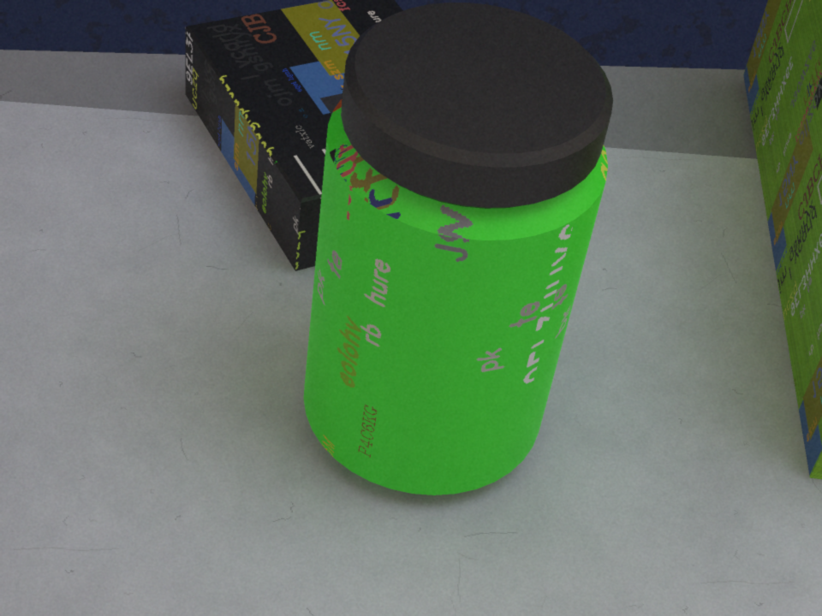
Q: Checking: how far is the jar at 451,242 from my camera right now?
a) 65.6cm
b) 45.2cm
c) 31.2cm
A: c) 31.2cm
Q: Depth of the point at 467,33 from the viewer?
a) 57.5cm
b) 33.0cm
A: b) 33.0cm
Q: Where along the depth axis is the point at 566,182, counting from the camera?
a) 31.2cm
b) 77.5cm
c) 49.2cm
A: a) 31.2cm
